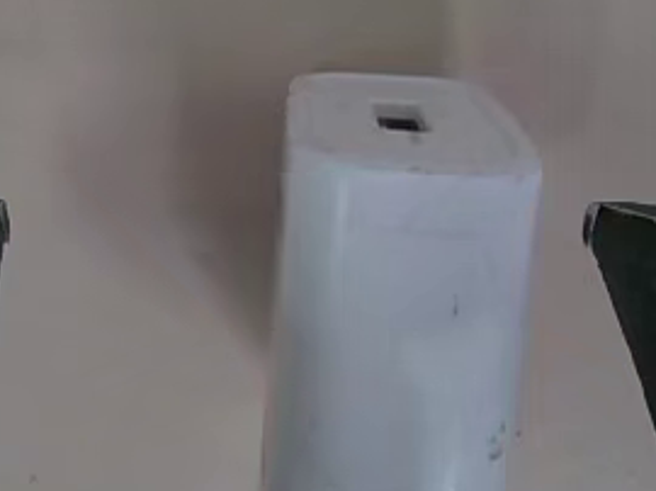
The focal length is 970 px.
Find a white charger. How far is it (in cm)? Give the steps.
Position in the image: (399, 343)
Opposite edges: (272, 338), (524, 356)
Span in pixels = sqrt((524 - 272)^2 + (356 - 338)^2) = 253 px
True span: about 2.5 cm
Depth = focal length * true span / span in pixels = 970 * 2.5 / 253 = 9.6 cm
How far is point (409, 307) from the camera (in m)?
0.092
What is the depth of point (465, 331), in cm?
9.3
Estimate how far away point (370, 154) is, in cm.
9.3
